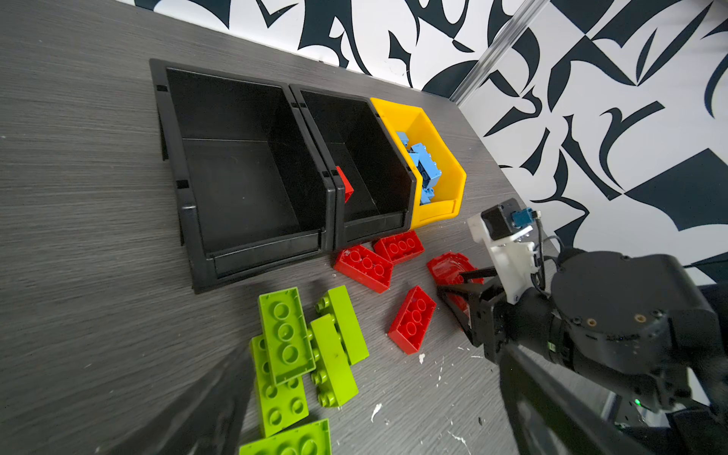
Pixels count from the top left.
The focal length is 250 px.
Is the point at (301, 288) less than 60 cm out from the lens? yep
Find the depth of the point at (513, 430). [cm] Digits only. 8.5
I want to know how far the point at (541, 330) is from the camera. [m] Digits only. 0.233
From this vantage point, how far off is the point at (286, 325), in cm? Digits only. 20.8
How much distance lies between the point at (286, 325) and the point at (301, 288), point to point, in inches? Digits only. 2.1
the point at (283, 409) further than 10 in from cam nope
